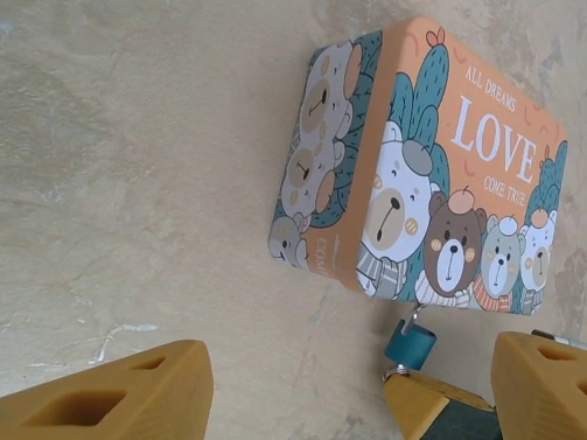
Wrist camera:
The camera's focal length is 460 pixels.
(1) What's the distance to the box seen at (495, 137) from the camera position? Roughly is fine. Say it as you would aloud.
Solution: twenty-five centimetres
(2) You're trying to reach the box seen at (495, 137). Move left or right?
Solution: right
